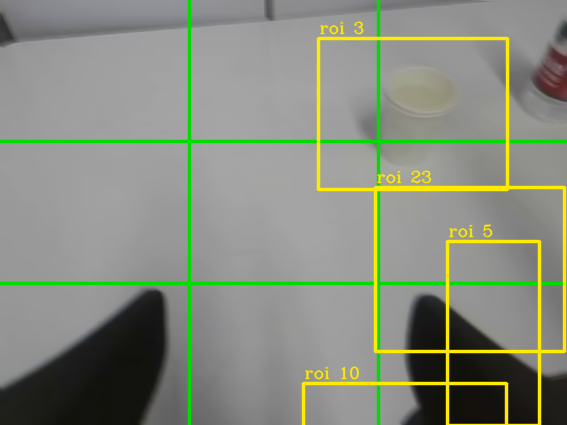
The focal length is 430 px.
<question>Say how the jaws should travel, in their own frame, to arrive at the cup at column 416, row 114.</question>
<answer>Right: 121 mm, up: 3 mm, forward: 319 mm.</answer>
